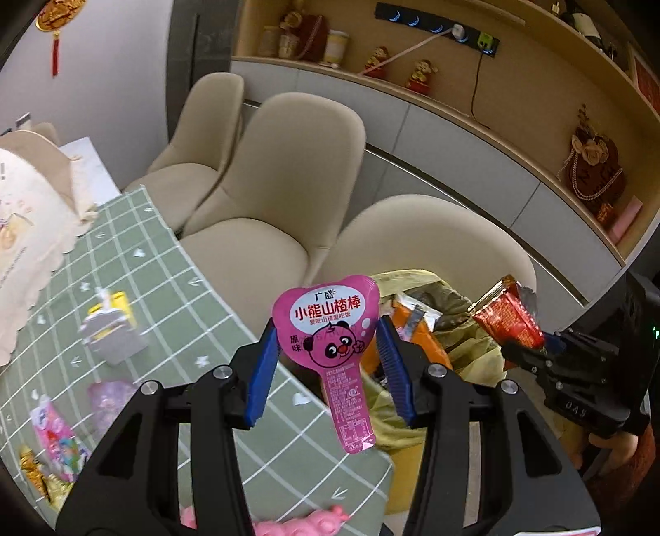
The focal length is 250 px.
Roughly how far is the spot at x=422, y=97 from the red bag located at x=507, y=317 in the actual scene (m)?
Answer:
0.744 m
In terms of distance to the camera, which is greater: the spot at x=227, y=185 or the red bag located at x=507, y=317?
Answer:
The spot at x=227, y=185
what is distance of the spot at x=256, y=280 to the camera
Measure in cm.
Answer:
72.2 cm
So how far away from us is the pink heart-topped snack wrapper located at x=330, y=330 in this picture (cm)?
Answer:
10.5 cm
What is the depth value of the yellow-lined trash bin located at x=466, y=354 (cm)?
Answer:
30.1 cm
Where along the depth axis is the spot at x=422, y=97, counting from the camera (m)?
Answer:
0.633 m
